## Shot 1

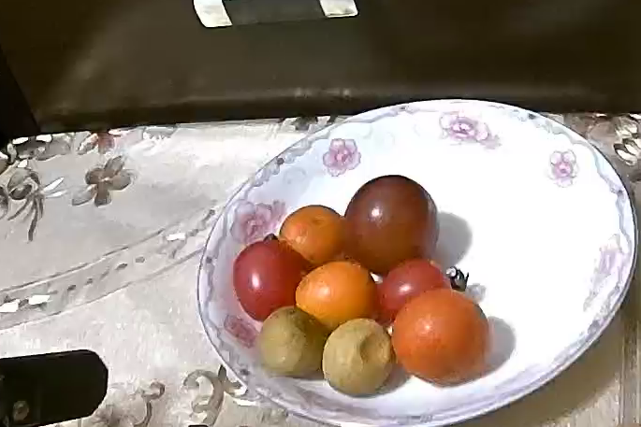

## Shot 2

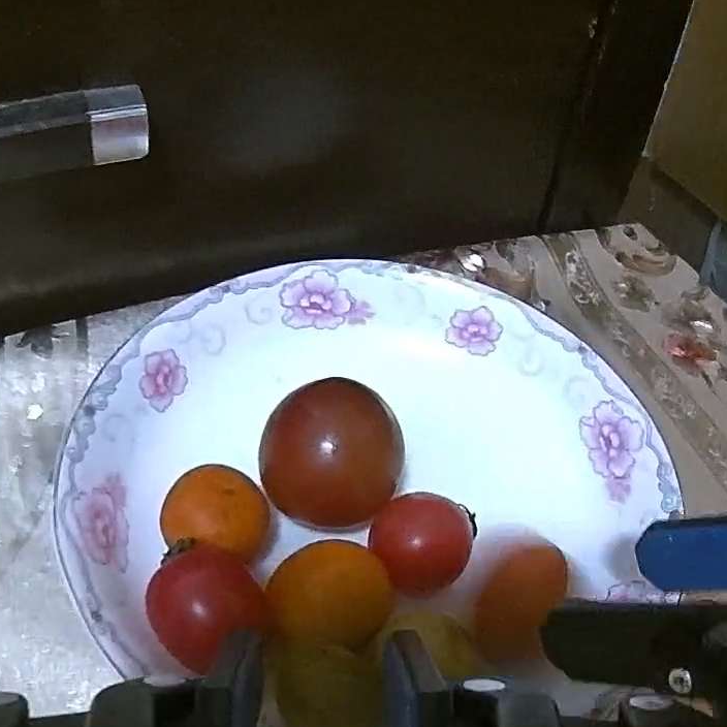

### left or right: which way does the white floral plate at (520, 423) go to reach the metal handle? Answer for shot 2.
Left

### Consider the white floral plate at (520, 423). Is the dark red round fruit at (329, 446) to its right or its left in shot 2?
Left

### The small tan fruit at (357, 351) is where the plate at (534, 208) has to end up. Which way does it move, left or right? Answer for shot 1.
Left

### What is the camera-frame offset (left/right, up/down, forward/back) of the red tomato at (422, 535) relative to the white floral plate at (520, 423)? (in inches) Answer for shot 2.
Left by 1.6 inches, then down by 1.3 inches, then back by 1.9 inches

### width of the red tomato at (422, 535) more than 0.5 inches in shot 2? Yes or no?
Yes

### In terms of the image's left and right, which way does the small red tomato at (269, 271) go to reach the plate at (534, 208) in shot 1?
Right

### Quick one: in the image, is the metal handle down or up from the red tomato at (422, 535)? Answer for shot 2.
Up

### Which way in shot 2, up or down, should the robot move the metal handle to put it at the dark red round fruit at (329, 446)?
Down

